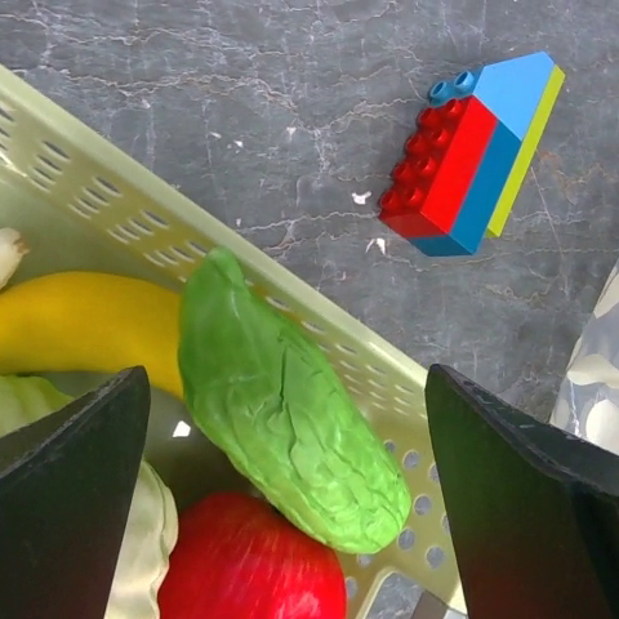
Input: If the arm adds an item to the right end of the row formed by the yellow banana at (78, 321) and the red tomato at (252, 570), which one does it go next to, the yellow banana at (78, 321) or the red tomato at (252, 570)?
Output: the red tomato
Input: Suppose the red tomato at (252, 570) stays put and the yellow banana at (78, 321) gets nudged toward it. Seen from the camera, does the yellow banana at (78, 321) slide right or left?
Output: right
